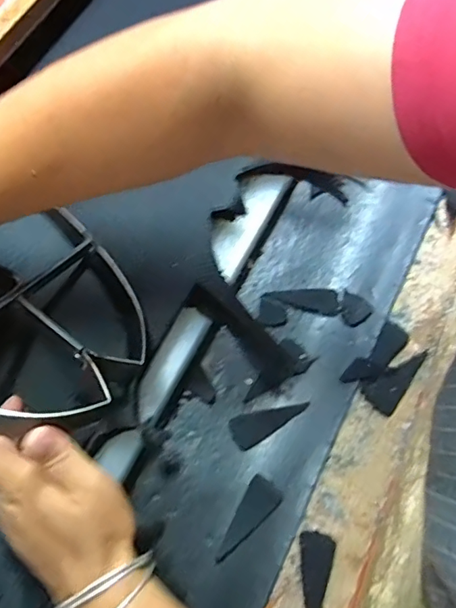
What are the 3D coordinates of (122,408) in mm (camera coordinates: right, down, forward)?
(-83, 80, 392)

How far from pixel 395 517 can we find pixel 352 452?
5.5 centimetres

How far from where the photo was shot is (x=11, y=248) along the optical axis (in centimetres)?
42.1

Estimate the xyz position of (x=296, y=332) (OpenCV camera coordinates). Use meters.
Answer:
(0.063, 0.025, 0.468)

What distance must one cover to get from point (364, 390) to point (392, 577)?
135mm

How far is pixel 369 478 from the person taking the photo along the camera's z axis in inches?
16.49

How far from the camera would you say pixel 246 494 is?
426mm

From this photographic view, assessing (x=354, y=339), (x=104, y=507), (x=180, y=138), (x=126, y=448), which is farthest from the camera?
(x=354, y=339)

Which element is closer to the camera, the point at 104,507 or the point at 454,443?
the point at 454,443

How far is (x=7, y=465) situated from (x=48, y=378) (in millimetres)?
83

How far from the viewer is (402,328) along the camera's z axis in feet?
1.510

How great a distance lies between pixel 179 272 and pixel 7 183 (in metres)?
0.176

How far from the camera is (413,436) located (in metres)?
0.424

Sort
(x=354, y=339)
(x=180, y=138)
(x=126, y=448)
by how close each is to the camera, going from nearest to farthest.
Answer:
(x=180, y=138) → (x=126, y=448) → (x=354, y=339)

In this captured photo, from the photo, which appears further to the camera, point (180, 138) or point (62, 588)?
point (62, 588)

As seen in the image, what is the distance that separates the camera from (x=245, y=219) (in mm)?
466

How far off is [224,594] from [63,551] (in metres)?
0.146

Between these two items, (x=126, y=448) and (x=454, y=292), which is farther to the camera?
(x=454, y=292)

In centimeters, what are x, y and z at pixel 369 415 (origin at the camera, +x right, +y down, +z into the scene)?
(11.8, 9.2, 43.4)

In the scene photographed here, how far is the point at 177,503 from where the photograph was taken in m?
0.426

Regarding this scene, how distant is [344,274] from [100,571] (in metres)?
0.321

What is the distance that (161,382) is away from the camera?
1.354ft

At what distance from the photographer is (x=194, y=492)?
0.429 meters
